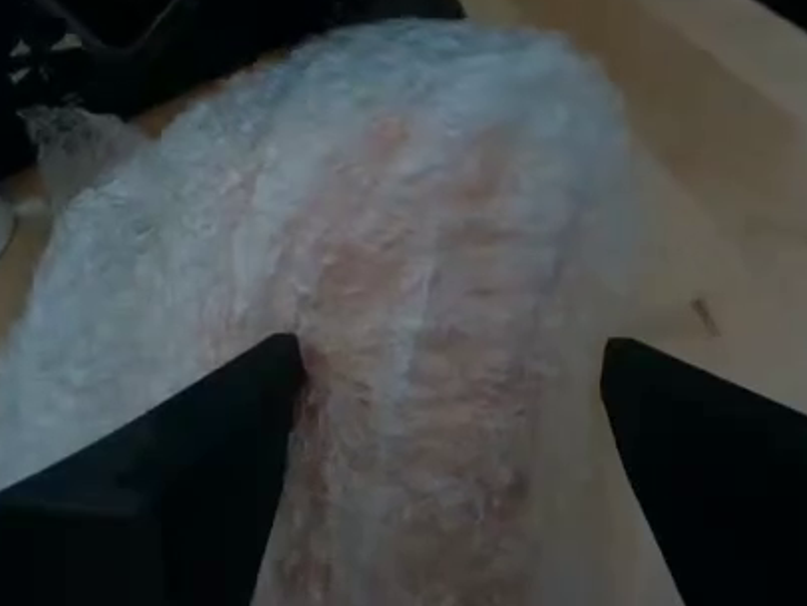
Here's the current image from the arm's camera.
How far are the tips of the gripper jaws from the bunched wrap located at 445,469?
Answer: Measured at the fingertips, my distance to the bunched wrap located at 445,469 is 0.7 in.
